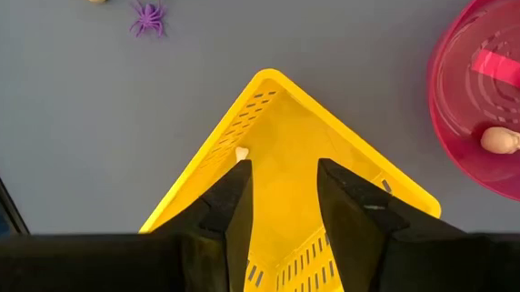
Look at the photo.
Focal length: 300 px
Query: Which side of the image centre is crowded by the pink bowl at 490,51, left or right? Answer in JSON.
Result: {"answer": "right"}
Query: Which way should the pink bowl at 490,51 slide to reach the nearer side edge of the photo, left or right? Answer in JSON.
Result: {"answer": "right"}
